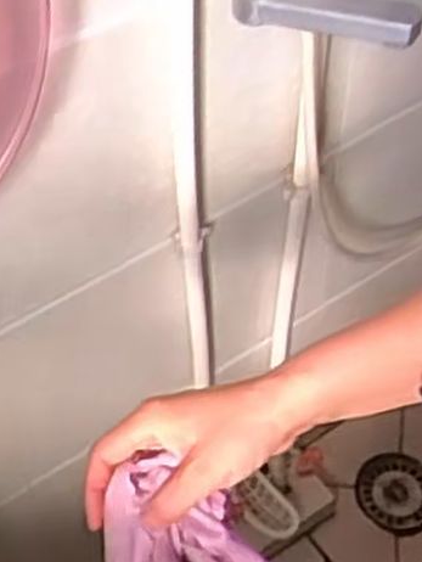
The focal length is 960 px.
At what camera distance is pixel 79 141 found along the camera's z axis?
844 mm

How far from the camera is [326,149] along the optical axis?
3.779 feet

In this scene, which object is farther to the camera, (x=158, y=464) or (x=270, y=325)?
(x=270, y=325)

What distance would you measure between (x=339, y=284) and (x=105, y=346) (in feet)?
1.445

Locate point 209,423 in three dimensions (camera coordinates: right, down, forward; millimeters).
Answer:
(-1, 81, 560)

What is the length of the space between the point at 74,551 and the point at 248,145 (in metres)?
0.768

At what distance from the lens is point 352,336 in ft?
1.856

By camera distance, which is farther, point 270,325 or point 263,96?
point 270,325

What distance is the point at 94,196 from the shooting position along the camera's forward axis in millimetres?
909

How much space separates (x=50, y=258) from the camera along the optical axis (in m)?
0.937

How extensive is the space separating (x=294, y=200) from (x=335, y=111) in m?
0.113

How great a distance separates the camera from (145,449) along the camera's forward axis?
592 mm

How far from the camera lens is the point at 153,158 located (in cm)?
92.9

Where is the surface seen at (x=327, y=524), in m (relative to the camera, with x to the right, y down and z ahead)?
(0.188, 0.396, 1.643)

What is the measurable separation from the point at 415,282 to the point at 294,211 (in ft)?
1.240

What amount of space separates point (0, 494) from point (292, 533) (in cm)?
59.7

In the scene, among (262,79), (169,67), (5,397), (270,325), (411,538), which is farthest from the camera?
(411,538)

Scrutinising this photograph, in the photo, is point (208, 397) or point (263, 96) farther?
point (263, 96)

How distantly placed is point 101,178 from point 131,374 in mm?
382

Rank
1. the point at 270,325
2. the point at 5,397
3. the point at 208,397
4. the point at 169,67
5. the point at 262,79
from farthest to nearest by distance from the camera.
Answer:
the point at 270,325
the point at 5,397
the point at 262,79
the point at 169,67
the point at 208,397

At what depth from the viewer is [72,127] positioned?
2.710 feet

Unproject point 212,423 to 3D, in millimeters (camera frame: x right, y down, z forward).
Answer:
(0, 81, 560)

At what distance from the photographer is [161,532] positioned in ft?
1.925
